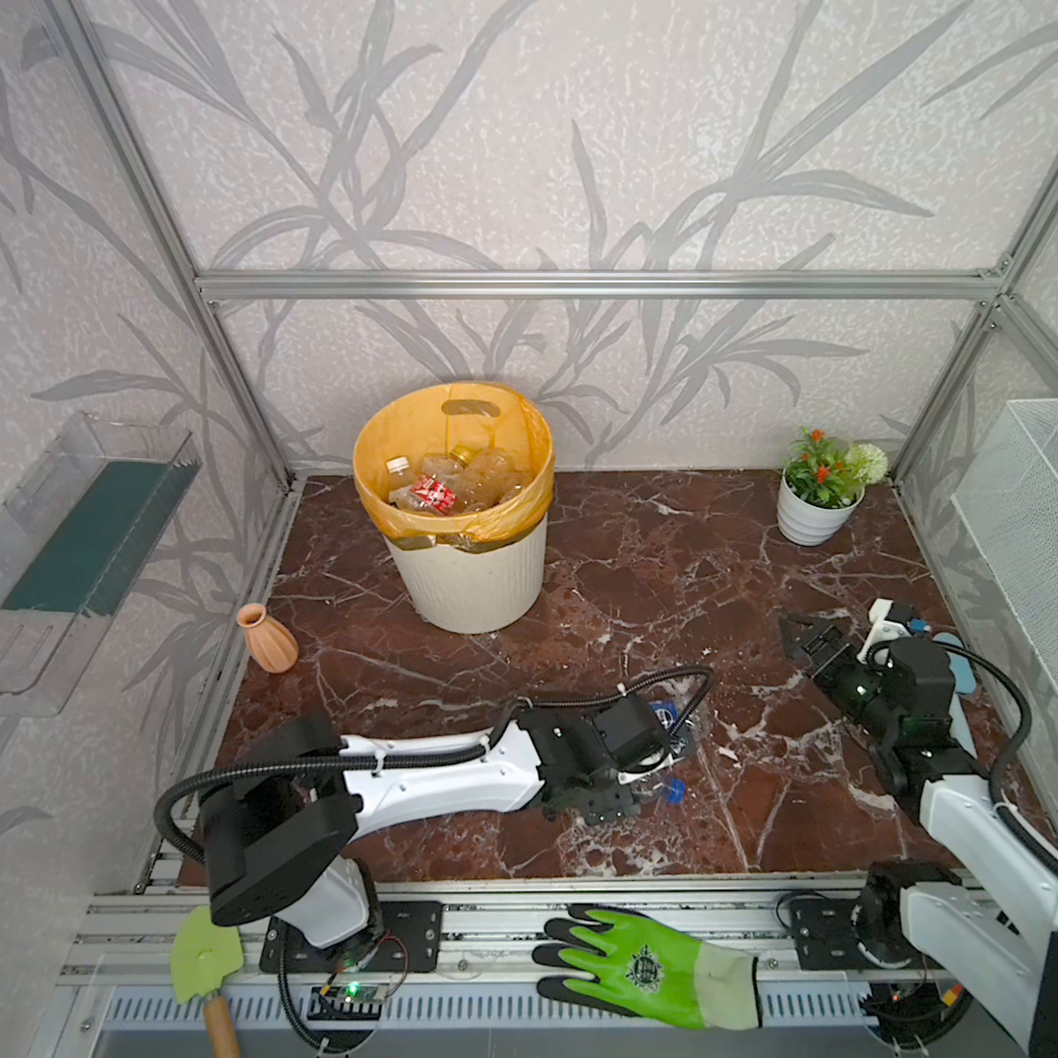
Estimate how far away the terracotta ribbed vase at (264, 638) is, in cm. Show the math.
Physical size ≈ 11.8 cm
Opposite edges: (235, 609), (292, 666)
Apparent size = √((292 − 235)² + (666 − 609)²) = 81 px
Focal length ≈ 650 px
Distance = focal length × physical size / apparent size = 650 × 11.8 / 81 = 94.7 cm
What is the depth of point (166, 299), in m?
0.923
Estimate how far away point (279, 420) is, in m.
1.168
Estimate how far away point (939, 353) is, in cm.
107.9
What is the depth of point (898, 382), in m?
1.125
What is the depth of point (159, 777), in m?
0.903
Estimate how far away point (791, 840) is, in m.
0.821
